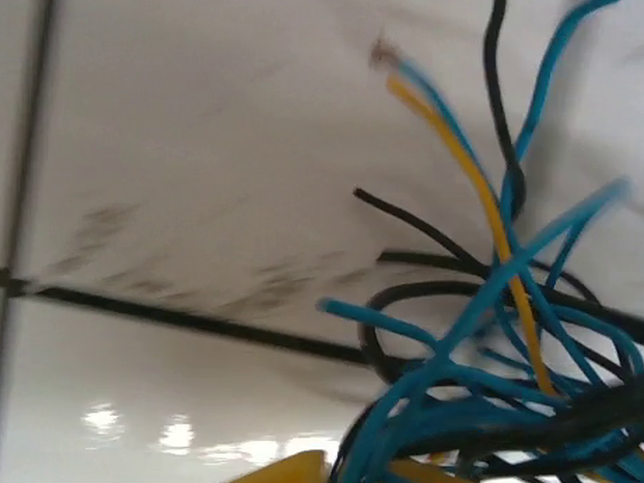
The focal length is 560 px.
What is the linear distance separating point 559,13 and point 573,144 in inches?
1.04

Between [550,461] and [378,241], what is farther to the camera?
[378,241]

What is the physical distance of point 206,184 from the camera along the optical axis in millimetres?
113

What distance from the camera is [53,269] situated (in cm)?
11.3

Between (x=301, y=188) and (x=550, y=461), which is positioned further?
(x=301, y=188)

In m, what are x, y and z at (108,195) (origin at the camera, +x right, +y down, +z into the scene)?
(-0.042, -0.009, 0.112)

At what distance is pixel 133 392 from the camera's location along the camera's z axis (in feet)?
0.38

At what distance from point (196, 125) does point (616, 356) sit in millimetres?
103

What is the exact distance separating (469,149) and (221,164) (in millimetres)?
50

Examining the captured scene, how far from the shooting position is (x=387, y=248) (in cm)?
11.6

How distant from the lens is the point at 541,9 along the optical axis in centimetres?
11.2

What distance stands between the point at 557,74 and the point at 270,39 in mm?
58

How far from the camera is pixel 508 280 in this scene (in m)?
0.11

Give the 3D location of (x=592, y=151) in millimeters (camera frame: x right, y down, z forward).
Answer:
(57, -19, 116)

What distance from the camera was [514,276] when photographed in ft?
0.37

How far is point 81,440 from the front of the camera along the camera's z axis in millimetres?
117

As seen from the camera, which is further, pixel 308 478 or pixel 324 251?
pixel 324 251

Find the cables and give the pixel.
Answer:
[511, 357]
